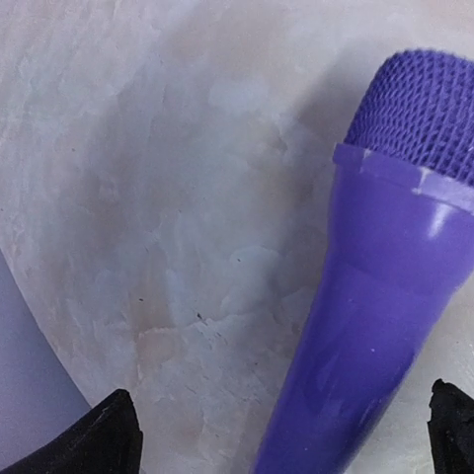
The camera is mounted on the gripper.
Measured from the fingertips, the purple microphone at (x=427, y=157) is 7.8 cm away.
